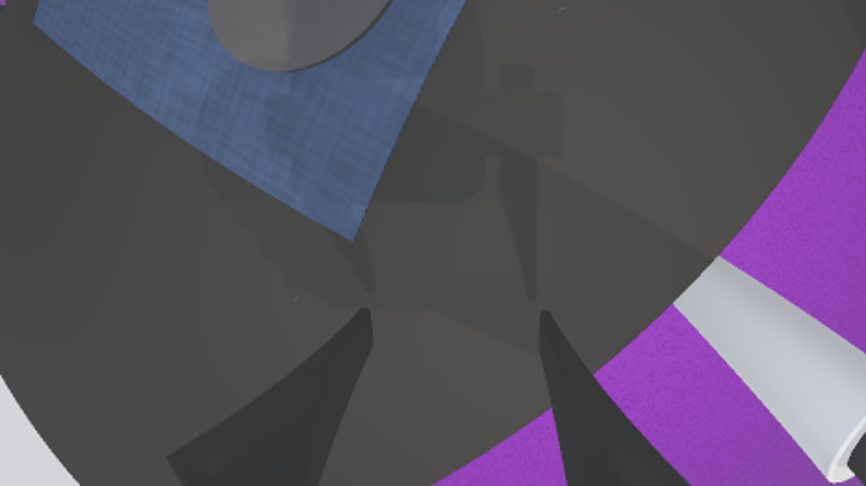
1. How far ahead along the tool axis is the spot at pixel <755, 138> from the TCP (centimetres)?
About 1.3cm
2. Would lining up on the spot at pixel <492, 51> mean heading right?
Yep
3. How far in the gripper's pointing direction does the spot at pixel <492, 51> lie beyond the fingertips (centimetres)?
About 1.7cm
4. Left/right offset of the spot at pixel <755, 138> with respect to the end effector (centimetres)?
12.1cm to the right
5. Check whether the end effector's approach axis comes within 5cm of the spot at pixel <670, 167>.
Nope
